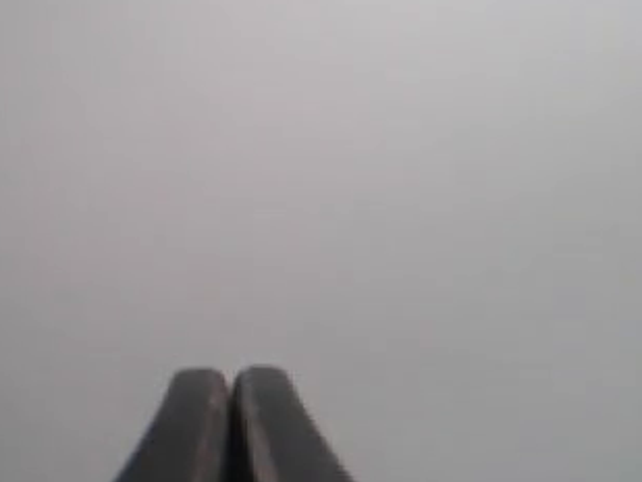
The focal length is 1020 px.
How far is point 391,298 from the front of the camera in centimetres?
85.9

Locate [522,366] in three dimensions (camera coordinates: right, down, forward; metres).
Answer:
(0.166, 0.103, 0.884)

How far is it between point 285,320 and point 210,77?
216 millimetres

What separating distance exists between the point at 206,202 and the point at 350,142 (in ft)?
0.410

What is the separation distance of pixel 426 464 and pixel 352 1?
402 mm

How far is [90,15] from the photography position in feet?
2.494

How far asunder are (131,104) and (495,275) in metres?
0.325

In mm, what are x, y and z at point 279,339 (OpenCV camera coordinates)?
(-35, 83, 869)

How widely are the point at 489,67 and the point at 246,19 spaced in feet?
0.622

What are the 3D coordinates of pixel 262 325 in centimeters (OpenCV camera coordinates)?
(-4.9, 7.1, 86.4)

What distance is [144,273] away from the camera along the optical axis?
837 millimetres

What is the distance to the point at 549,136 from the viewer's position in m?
0.817

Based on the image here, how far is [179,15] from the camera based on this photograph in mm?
767

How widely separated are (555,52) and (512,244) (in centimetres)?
15.7

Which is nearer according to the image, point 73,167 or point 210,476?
point 210,476

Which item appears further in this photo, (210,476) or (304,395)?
(304,395)

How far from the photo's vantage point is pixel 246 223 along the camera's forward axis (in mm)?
830

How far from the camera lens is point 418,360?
0.878 metres

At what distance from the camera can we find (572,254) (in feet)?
2.799

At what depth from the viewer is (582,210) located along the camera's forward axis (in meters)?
0.840

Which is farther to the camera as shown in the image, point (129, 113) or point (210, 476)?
point (129, 113)
